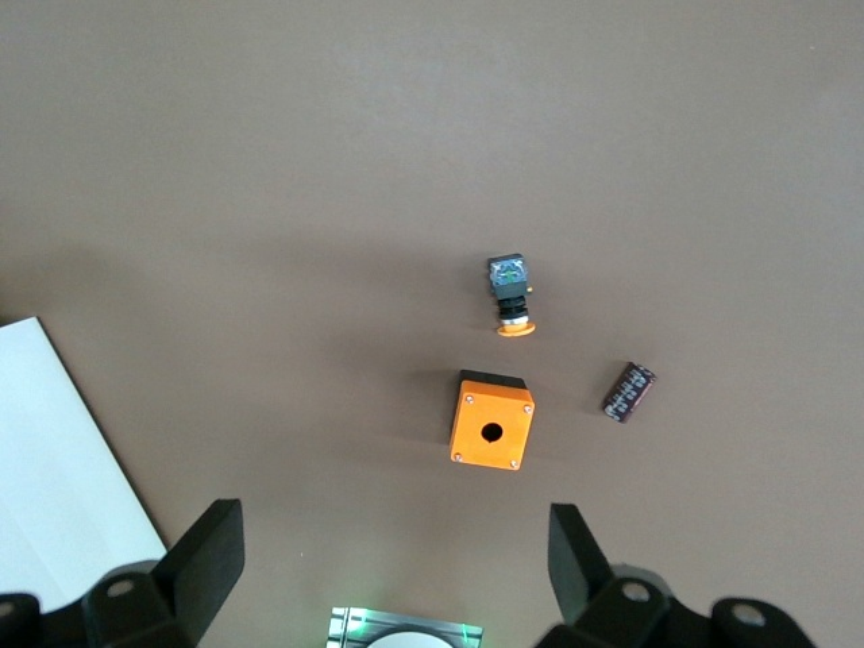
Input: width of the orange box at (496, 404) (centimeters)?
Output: Probably around 7 cm.
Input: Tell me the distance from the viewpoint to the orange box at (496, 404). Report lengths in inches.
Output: I'd estimate 20 in.
